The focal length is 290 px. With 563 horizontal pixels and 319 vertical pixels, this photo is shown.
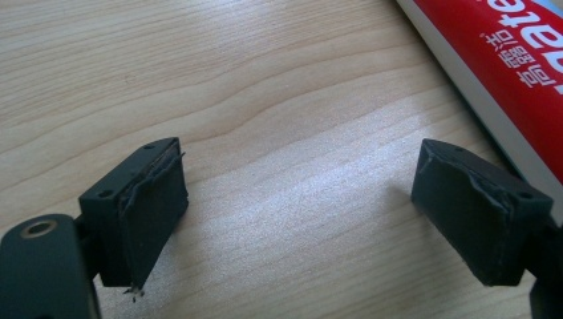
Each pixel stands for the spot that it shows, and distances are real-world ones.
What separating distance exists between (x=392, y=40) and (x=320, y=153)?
7.1 centimetres

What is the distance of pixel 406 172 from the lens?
0.367 ft

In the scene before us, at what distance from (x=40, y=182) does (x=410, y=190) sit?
0.460 ft

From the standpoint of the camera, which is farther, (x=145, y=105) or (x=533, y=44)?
(x=145, y=105)

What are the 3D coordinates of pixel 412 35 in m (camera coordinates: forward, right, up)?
(0.140, 0.064, 0.061)

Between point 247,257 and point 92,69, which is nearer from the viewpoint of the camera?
point 247,257

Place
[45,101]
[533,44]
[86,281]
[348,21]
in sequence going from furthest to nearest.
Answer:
[348,21] → [45,101] → [533,44] → [86,281]

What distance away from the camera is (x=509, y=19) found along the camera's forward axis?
9.9 centimetres

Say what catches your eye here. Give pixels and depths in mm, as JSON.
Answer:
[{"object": "toothpaste tube", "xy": [511, 60], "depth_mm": 96}]

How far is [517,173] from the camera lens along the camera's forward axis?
0.102 meters

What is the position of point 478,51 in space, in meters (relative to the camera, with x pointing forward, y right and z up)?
(0.105, 0.072, 0.040)

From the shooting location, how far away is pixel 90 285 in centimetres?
4.7

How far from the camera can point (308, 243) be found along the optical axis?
10.1cm

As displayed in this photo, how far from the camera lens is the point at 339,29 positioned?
0.461 ft

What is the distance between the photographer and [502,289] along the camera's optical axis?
94 mm

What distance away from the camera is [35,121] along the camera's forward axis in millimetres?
117

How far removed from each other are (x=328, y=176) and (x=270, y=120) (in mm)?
33
